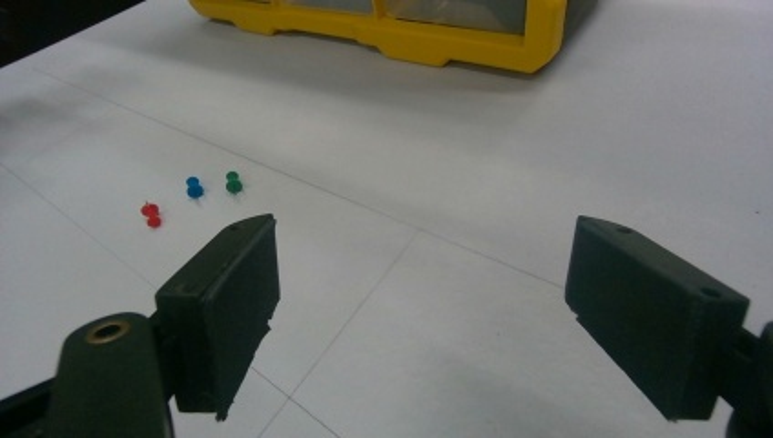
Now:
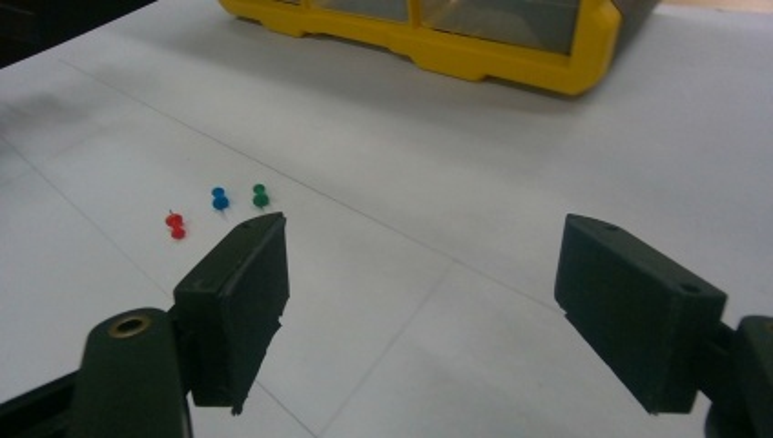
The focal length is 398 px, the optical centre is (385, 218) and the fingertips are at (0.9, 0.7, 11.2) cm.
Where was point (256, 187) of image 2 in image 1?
[229, 175]
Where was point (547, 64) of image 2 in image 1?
[504, 45]
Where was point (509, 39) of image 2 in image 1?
[470, 24]
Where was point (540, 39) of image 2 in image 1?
[501, 22]
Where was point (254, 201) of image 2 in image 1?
[227, 188]
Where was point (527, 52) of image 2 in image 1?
[486, 34]
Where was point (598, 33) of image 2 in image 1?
[547, 12]
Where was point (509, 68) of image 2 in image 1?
[469, 51]
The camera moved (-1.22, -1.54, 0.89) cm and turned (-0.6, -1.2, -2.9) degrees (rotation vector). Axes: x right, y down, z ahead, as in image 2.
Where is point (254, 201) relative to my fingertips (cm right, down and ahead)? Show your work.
Same point in image 1: (227, 188)
Lens distortion: small
With the camera's turn undone = (227, 188) rotated by (0.6, 1.2, 2.9) degrees = (238, 176)
Shift in y = 176 - 201 = -25 px
Pixels from centre = 176 - 218 = -42 px
Depth = (focal length · move down - pixels from centre · move ahead) / shift = (398 · (-1.54) - (-42) · 0.89) / (-25) = (-612.92 - (-37.38)) / (-25) = -575.54 / (-25) = 23.0 cm
Right of the camera = (x - centre x) · depth / focal length = (254 - 385) · 23.0 / 398 = -7.6 cm
Down from the camera = (y - centre y) · depth / focal length = (201 - 218) · 23.0 / 398 = -1.0 cm
Offset = (right, down, depth) - fingertips = (-7.6, -1.0, 23.0) - (0.9, 0.7, 11.2) = (-8.5, -1.7, 11.8) cm
Between the fingers? no
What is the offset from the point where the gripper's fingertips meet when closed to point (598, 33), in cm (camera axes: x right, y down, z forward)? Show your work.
Same point in image 1: (547, 12)
Lens distortion: small
With the camera's turn undone = (547, 12) rotated by (0.6, 1.2, 2.9) degrees = (568, 14)
Shift in x = 568 - 598 = -30 px
Pixels from centre = 568 - 385 = 183 px
Depth = (focal length · move right - pixels from centre · move ahead) / shift = (398 · (-1.22) - 183 · 0.89) / (-30) = (-485.56 - 162.87) / (-30) = -648.43 / (-30) = 21.6 cm
Right of the camera ≈ 11.7 cm
Down from the camera ≈ -10.1 cm
Offset = (right, down, depth) - fingertips = (11.7, -10.1, 21.6) - (0.9, 0.7, 11.2) = (10.8, -10.8, 10.4) cm
Between the fingers? no
